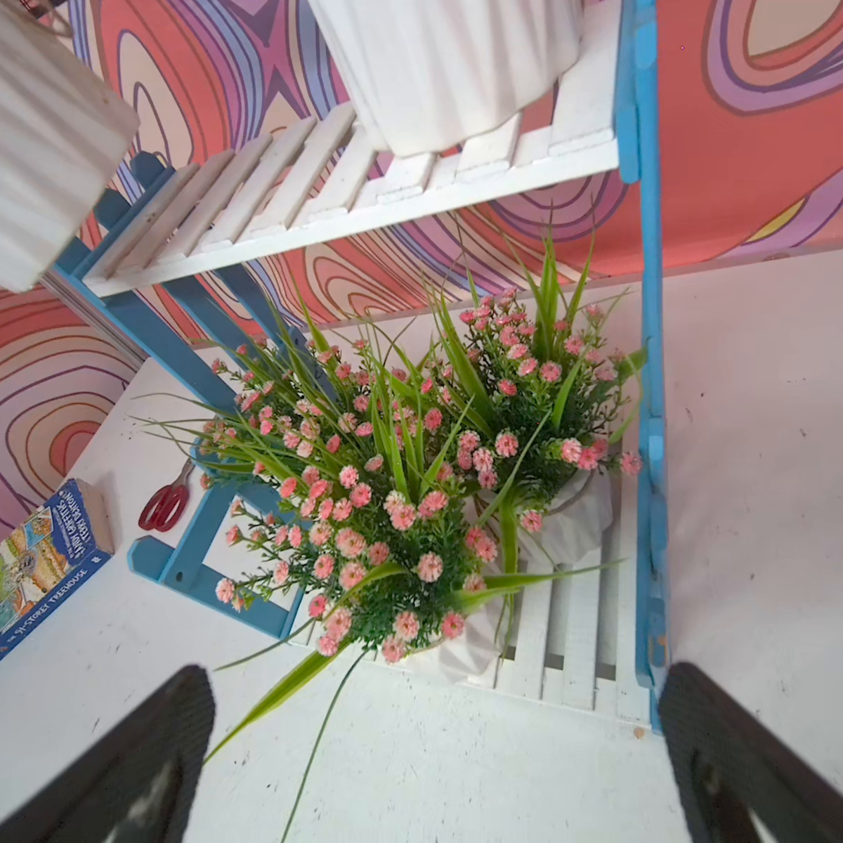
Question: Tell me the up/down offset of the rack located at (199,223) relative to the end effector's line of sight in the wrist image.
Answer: up 2.5 inches

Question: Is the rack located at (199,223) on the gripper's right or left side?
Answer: left

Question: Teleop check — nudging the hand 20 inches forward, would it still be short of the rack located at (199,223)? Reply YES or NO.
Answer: NO

